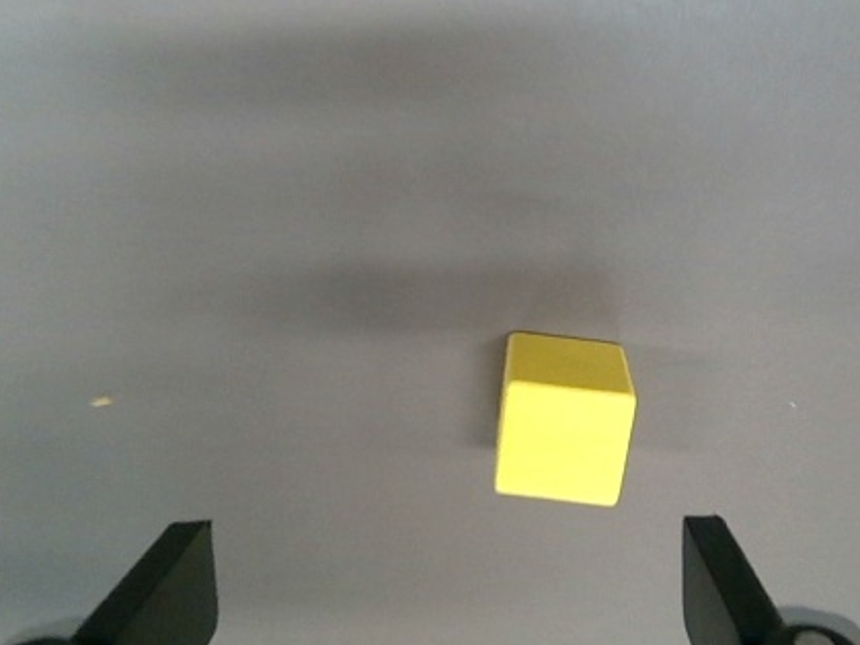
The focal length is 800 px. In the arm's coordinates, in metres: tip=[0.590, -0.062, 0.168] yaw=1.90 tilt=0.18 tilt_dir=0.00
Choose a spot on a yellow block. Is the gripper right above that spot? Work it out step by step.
Yellow block: pixel (567, 393)
Going straight down, the gripper lands at: (495, 270)
Error right in the image ≈ 0.028 m
Error up in the image ≈ -0.029 m
Image right, in the arm's axes = (cos(yaw), sin(yaw)) = (cos(1.90), sin(1.90)) = (-0.323, 0.946)
Image up, in the arm's axes = (-sin(yaw), cos(yaw)) = (-0.946, -0.323)
Move = error right * image right + error up * image up = 0.028 * (-0.323, 0.946) + (-0.029) * (-0.946, -0.323) = (0.018, 0.036) m
New position = tip + move = (0.590, -0.062) + (0.018, 0.036) = (0.608, -0.026) m
Distance to move = sqrt(0.018^2 + 0.036^2) = 0.040 m
Lined up (within 0.02 m)? 0.040 >= 0.02, so no
